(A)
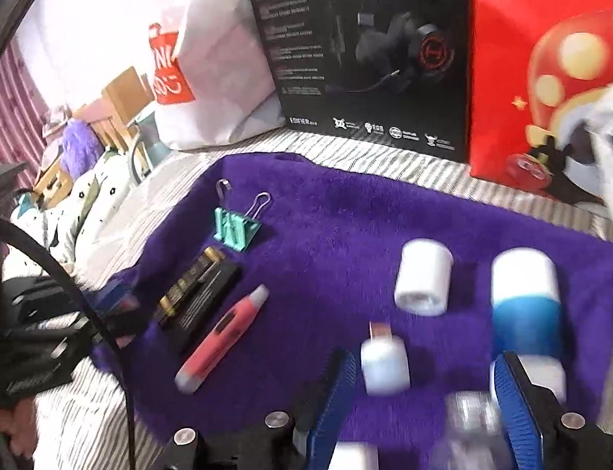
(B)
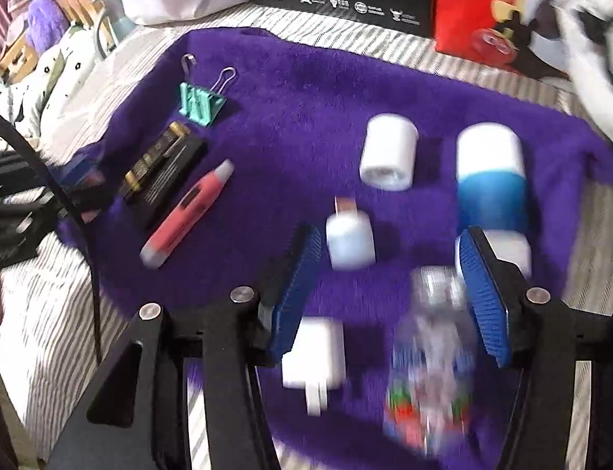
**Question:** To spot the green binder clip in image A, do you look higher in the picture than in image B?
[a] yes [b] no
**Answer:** b

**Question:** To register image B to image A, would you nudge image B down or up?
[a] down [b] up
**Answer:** a

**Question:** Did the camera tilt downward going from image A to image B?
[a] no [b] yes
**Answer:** b

